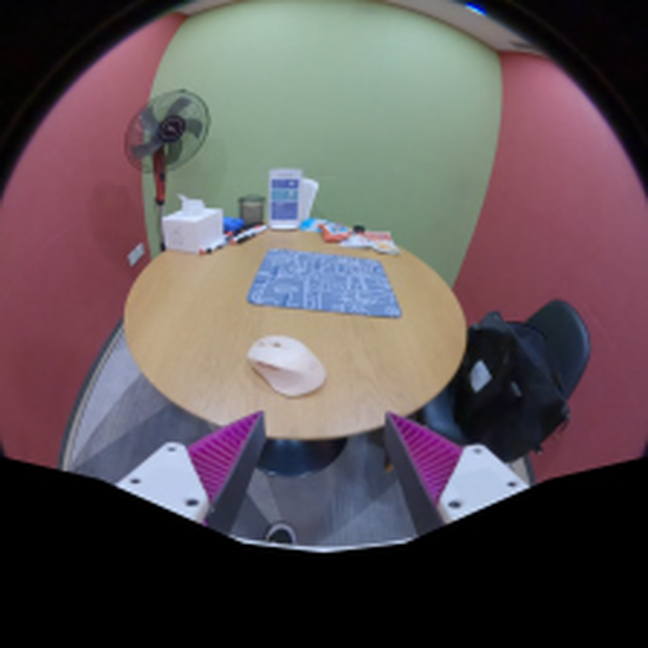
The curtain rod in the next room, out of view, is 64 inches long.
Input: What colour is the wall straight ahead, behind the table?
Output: Light green.
Input: Which one's further back, the black bag at (522, 377) or the mouse at (284, 363)?
Output: The black bag
Input: Does the gap between the lens and point (423, 120) exceed 3 m? Return a boolean.
Output: False
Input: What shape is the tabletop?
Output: The tabletop is round.
Input: Compare the depth of point (215, 386) and the flat rectangular mat at (322, 282). Which is farther?
Output: The flat rectangular mat at (322, 282)
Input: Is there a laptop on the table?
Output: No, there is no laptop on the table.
Input: What depth does the camera see point (441, 368) at in metres?
Output: 0.387 m
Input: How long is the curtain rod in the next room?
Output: 64 inches.
